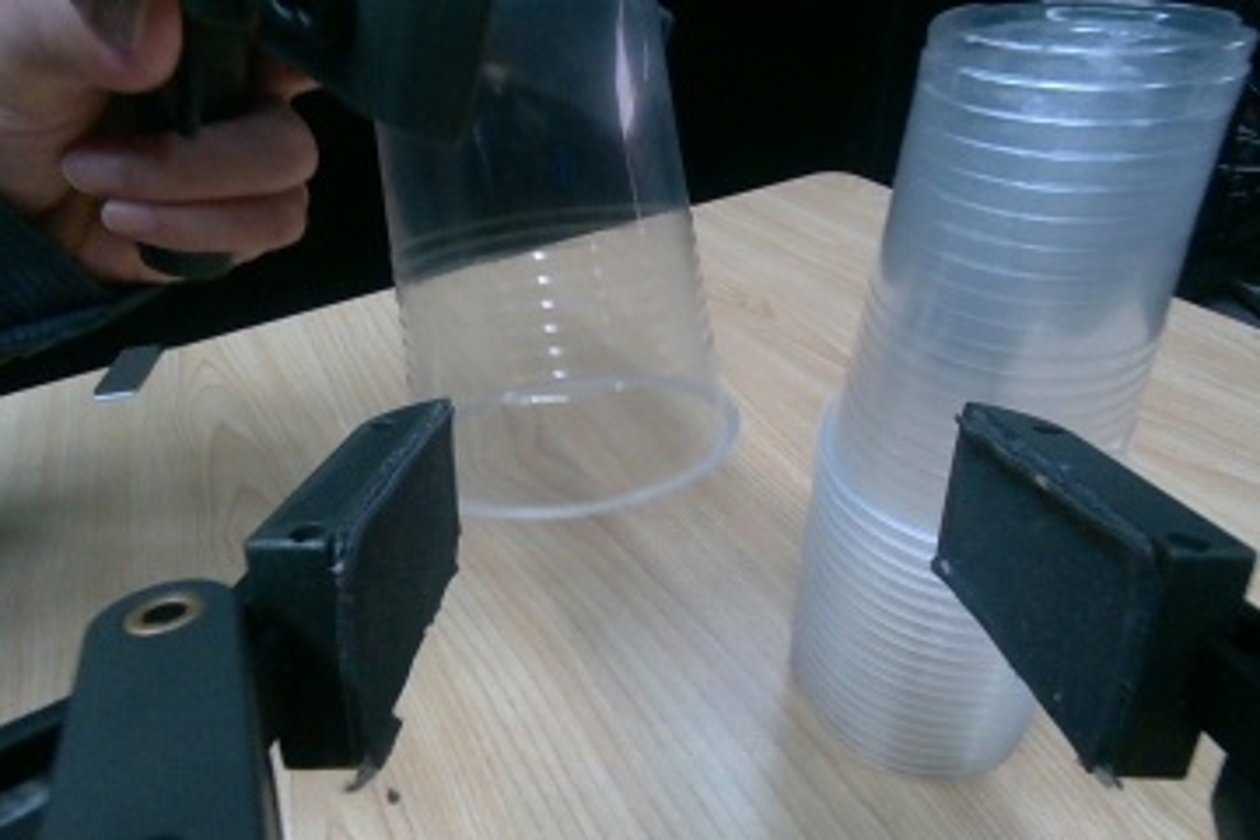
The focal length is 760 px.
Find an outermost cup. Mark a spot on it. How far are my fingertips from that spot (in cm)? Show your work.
Where the fingertips would meet: at (685, 463), depth ≈ 11.2 cm
Outermost cup: at (540, 225), depth ≈ 12.6 cm
Ahead = object depth − fingertip depth = 12.6 − 11.2 = 1.4 cm
Right of the fingertips ≈ -2.3 cm
Down from the fingertips ≈ -3.9 cm
Total distance = √(ahead² + right² + down²) = √(1.4² + (-2.3)² + (-3.9)²) = 4.7 cm
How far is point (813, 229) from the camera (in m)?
0.52
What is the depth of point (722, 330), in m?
0.42
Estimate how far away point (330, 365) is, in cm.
40.5
